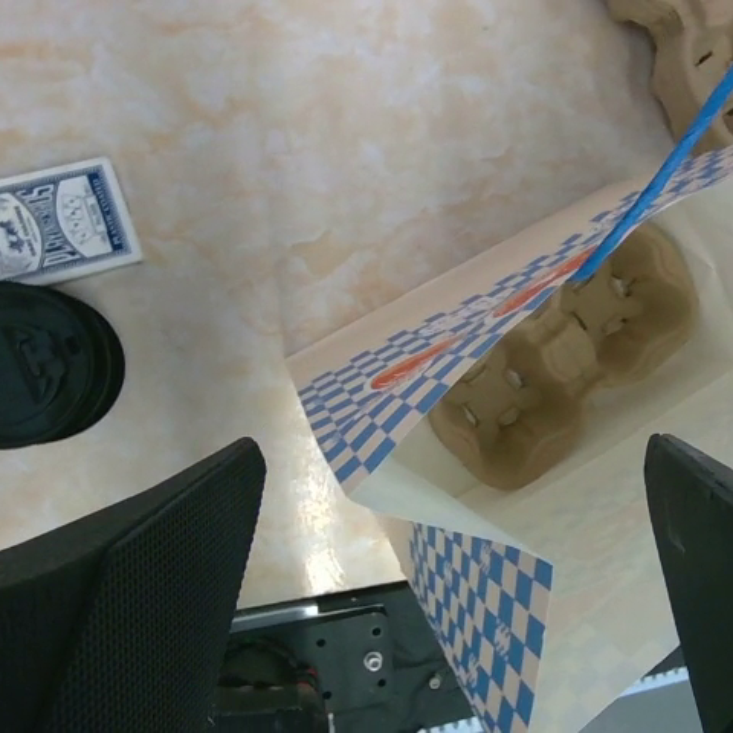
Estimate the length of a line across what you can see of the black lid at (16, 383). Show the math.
Real size ≈ 9.0 cm
Edge pixels: (16, 284), (16, 446)
Size in pixels = 446 − 284 = 162 px
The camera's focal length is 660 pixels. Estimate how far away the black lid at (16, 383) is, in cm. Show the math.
Distance from the camera = focal length × real size / size in pixels = 660 × 9.0 / 162 = 36.7 cm
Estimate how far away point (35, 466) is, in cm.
42.1
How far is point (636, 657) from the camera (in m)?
0.239
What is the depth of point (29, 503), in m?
0.421
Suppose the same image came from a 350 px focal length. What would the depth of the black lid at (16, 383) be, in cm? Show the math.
Distance from the camera = focal length × real size / size in pixels = 350 × 9.0 / 162 = 19.4 cm
